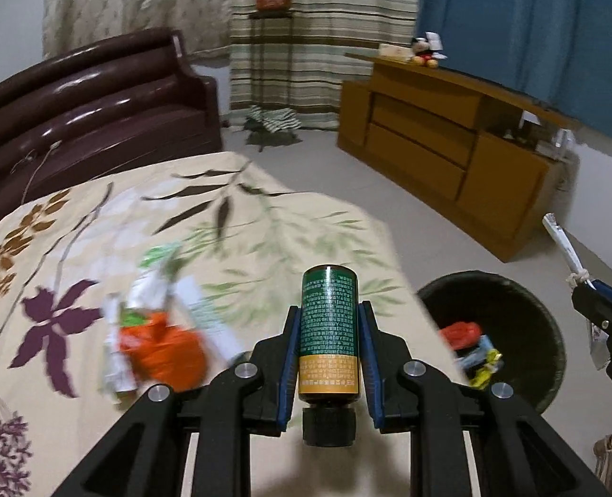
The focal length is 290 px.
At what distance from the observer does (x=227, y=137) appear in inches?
83.28

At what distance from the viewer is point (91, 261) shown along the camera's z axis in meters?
0.244

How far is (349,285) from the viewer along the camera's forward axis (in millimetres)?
112

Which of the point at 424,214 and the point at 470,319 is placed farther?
the point at 424,214

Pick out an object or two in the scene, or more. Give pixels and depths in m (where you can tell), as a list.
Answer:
- dark brown sofa (87,113)
- wooden cabinet (443,146): 1.183 m
- orange crumpled bag (161,350): 0.149 m
- bed (64,256)
- green bottle (329,332): 0.101 m

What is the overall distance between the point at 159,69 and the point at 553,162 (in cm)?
245.0

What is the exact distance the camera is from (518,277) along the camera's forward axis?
1.025m

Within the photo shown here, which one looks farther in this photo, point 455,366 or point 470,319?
point 470,319

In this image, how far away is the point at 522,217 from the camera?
0.940 metres

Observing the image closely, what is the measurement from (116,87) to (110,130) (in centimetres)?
43.3

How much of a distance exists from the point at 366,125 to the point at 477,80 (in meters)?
0.715

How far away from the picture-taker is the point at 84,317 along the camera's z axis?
0.633 ft

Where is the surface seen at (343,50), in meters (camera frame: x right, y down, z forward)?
(0.243, -1.430, 1.737)

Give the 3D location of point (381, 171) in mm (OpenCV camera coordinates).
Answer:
(446, -456, 1644)

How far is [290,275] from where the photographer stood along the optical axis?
24.2 centimetres

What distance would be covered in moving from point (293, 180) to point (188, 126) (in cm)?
74.8

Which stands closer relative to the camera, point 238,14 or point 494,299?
point 494,299

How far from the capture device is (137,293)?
0.627 feet
